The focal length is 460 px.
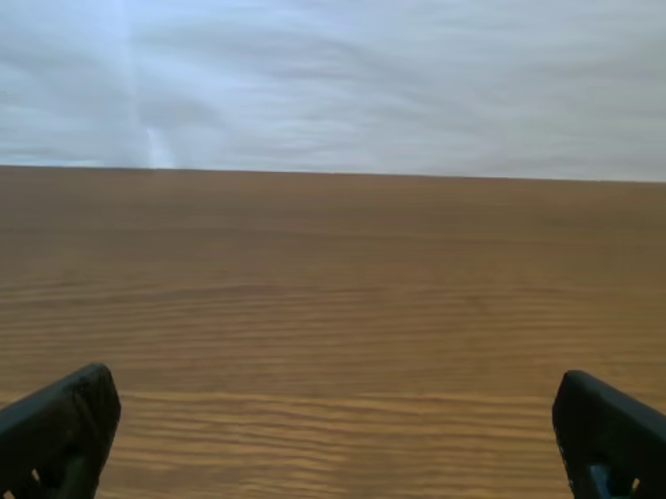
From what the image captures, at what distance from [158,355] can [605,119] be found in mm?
622

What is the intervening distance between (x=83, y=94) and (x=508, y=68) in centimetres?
54.0

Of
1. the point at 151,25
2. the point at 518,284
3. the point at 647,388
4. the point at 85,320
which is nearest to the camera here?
the point at 647,388

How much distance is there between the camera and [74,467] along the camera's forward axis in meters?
0.086

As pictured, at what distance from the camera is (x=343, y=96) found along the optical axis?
586mm

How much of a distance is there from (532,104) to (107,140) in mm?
567

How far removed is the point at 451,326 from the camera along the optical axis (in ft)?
1.230

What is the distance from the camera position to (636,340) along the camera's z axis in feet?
1.206

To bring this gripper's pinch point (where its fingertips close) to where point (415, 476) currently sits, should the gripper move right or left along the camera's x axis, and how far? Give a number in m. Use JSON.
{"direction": "right", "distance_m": 0.048}

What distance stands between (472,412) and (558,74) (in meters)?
0.473

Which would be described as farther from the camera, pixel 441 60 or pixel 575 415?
pixel 441 60

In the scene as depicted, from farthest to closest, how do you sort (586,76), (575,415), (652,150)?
(652,150), (586,76), (575,415)

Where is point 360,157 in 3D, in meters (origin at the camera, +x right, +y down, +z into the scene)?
(0.037, -0.128, 0.632)

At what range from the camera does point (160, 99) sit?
58.2 centimetres

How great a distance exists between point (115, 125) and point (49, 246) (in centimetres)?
21.4

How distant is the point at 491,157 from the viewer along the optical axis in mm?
636

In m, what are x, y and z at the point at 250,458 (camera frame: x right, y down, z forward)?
(-0.049, 0.125, 0.269)

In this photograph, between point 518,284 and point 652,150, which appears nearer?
point 518,284

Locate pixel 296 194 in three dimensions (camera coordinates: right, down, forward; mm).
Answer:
(-47, -69, 578)

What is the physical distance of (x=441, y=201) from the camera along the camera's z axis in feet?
1.897

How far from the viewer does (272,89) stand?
0.579 metres

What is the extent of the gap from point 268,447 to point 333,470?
0.042 metres

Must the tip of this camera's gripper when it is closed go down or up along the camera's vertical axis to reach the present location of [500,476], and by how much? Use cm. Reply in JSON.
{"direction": "down", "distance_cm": 10.2}

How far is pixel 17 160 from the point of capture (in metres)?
0.623

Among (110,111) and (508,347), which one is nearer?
(508,347)

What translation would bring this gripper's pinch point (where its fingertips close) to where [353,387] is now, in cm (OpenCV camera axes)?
(1.4, 6.5, 21.8)

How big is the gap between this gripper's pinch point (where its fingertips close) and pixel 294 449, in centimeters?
19.9
